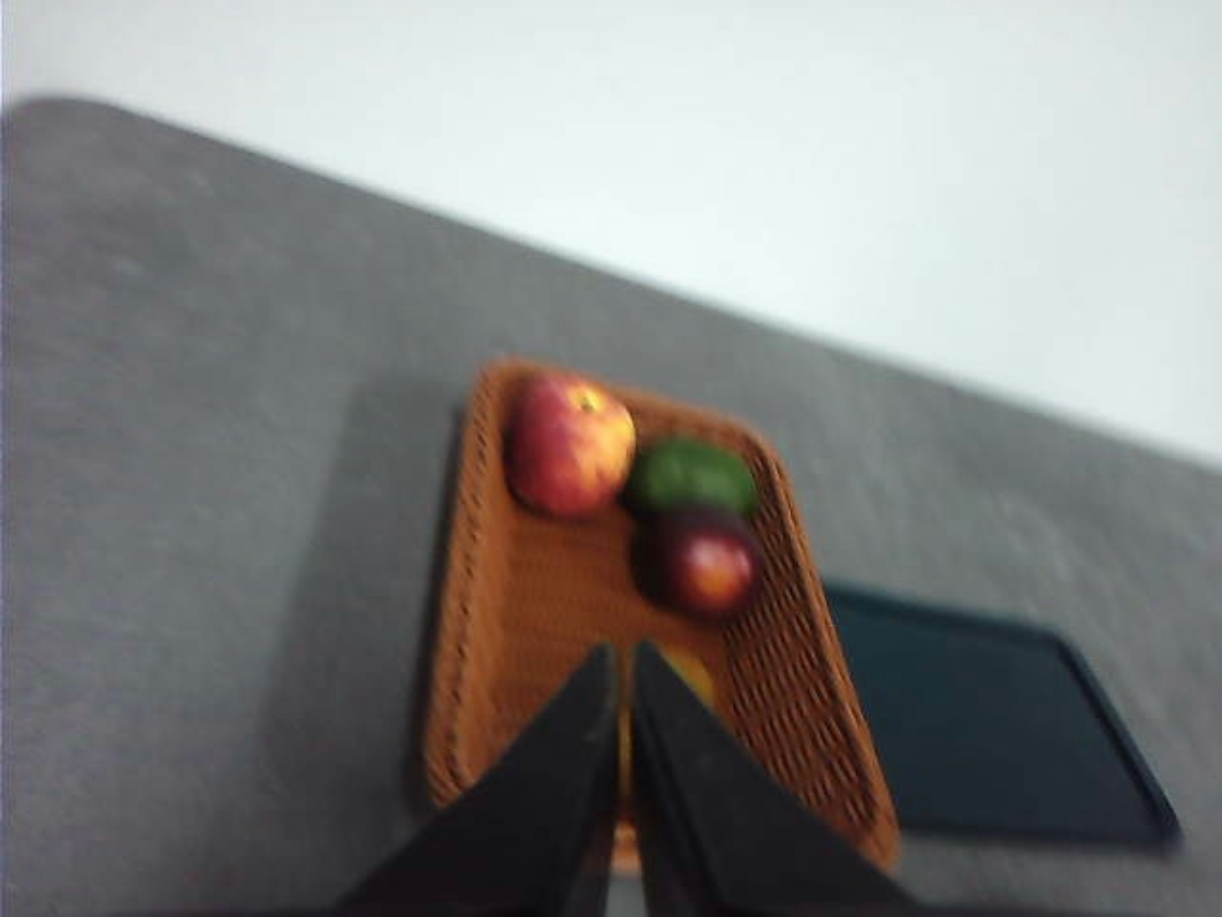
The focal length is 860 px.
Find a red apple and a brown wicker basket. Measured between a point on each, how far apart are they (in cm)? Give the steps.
Red apple: at (569, 430), depth ≈ 45.2 cm
Brown wicker basket: at (541, 591), depth ≈ 44.6 cm
Offset in the image plane ≈ 8.4 cm
Depth offset = 45.2 - 44.6 = 0.6 cm
Straight-line distance = √(offset in the image plane² + depth offset²) = √(8.4² + 0.6²) = 8.4 cm
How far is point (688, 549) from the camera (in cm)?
44.4
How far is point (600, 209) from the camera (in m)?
0.750
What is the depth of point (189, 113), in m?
0.665
